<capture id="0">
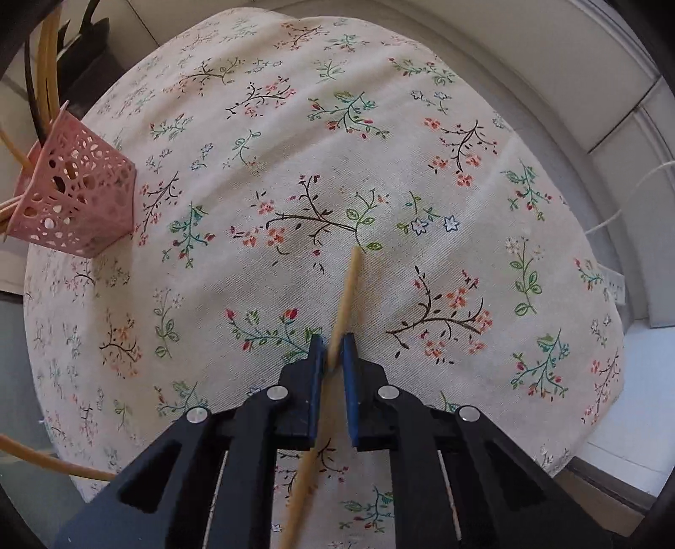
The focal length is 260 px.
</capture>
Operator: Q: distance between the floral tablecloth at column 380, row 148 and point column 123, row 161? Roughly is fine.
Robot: approx. 8 inches
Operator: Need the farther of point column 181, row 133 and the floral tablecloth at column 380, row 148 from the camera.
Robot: point column 181, row 133
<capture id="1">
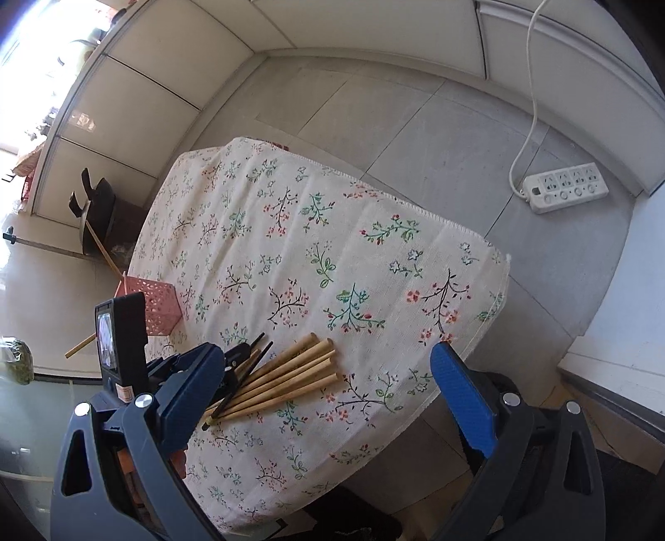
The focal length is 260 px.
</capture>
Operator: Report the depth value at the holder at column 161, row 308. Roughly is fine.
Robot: approx. 13 inches
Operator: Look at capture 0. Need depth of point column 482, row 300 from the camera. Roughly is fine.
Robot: approx. 5 inches
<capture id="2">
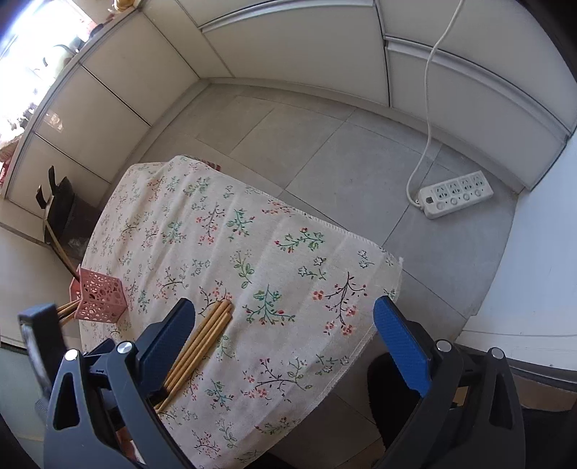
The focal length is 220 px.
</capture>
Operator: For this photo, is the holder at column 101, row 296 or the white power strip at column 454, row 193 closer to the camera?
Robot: the holder
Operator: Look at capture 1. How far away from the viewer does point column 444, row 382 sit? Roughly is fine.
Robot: approx. 4 inches
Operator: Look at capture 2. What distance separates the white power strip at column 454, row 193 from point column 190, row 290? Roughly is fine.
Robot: approx. 22 inches
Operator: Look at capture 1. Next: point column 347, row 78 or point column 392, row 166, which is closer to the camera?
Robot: point column 392, row 166
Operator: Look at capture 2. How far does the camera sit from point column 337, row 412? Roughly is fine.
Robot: approx. 14 inches
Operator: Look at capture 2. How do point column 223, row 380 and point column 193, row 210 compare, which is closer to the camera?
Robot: point column 223, row 380
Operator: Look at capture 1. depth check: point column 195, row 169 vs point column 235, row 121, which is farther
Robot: point column 235, row 121
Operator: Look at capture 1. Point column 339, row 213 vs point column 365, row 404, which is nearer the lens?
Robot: point column 365, row 404
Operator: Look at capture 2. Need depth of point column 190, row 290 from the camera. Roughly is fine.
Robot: approx. 11 inches
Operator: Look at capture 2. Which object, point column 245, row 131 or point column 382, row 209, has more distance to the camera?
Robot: point column 245, row 131
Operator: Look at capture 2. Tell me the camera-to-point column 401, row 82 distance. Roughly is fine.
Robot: approx. 14 inches
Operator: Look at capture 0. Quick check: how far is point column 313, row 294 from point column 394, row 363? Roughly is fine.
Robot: approx. 2 inches
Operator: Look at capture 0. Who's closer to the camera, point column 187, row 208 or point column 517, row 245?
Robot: point column 517, row 245
